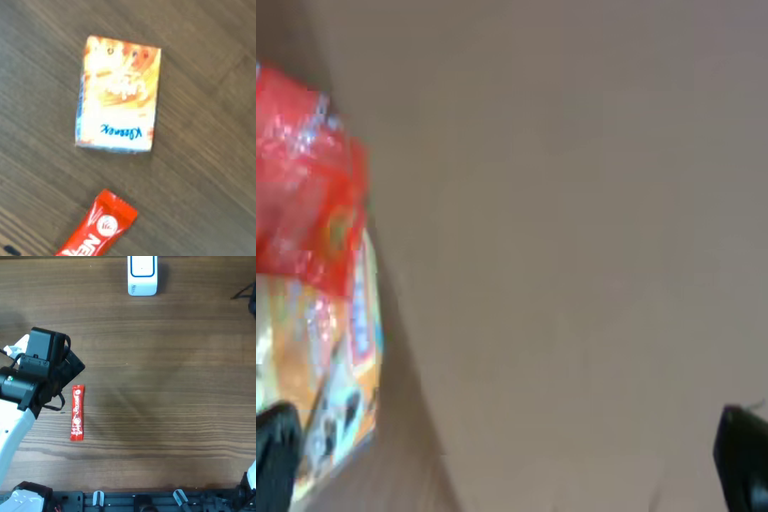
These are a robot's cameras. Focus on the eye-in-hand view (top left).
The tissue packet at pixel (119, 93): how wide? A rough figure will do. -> 5cm, roughly.
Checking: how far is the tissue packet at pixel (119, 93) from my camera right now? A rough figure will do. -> Its depth is about 24cm.
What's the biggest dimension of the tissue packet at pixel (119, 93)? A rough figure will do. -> It's about 8cm long.
